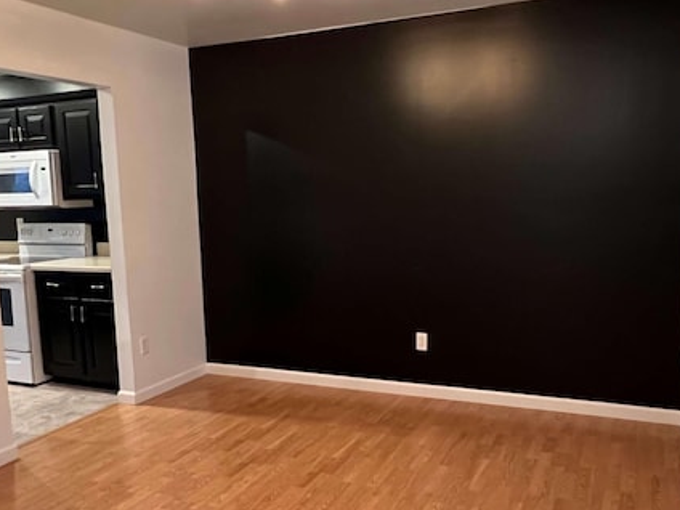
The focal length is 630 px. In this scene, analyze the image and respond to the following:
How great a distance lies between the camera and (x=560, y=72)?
3.48m

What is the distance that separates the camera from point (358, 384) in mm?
4246

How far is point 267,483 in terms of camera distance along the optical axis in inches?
116

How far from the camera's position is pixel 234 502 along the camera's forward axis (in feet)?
9.12

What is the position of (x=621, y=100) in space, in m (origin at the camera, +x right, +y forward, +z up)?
(1.53, 3.35, 0.84)

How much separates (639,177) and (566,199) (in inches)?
15.5

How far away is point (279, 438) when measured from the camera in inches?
137

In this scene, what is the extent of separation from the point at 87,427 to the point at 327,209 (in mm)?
1979

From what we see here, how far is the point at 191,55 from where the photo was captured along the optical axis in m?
4.54

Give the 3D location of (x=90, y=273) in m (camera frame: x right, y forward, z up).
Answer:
(-1.67, 4.29, -0.12)

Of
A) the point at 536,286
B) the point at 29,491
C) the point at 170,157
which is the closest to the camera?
the point at 29,491

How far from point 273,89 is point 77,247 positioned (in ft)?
6.78

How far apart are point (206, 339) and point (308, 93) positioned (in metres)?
1.97

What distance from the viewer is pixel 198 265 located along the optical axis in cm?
470

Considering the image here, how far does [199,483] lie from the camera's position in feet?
9.77

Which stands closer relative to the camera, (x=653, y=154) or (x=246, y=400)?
(x=653, y=154)

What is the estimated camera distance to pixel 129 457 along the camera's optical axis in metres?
3.30

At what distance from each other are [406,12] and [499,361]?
2.17 meters

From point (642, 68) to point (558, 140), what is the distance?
556mm

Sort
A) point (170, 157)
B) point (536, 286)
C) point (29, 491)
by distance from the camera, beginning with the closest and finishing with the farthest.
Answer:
1. point (29, 491)
2. point (536, 286)
3. point (170, 157)

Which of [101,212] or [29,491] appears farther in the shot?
[101,212]

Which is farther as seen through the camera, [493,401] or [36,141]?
[36,141]

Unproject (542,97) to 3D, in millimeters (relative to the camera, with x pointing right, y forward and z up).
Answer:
(1159, 3537, 901)
